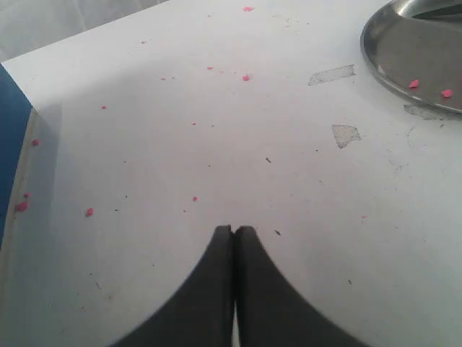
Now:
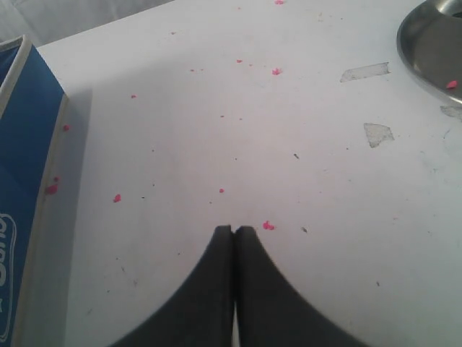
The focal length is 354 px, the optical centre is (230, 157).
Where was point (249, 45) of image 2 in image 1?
[219, 52]
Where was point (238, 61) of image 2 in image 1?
[209, 68]
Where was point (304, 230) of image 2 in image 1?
[278, 233]
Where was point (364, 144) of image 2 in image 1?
[332, 145]
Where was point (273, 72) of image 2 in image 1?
[244, 78]
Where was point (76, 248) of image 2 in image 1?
[48, 266]
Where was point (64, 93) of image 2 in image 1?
[32, 107]
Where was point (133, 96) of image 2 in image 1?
[103, 107]
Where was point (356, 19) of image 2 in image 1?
[321, 23]
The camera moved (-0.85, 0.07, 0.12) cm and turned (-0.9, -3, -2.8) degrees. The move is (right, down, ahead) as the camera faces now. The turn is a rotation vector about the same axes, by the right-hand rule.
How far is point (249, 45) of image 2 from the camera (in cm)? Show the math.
Same point in image 1: (219, 52)
Lens distortion: small
Corrected for the turn = (219, 52) rotated by (0.9, 3, 2.8) degrees = (243, 46)
Parallax in x = 243 − 249 = -6 px, too small to triangulate
Depth by eye ≈ 47.9 cm
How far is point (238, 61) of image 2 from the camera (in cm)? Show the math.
Same point in image 1: (209, 68)
Lens distortion: small
Corrected for the turn = (209, 68) rotated by (0.9, 3, 2.8) degrees = (232, 62)
Parallax in x = 232 − 238 = -6 px, too small to triangulate
Depth by eye ≈ 45.7 cm
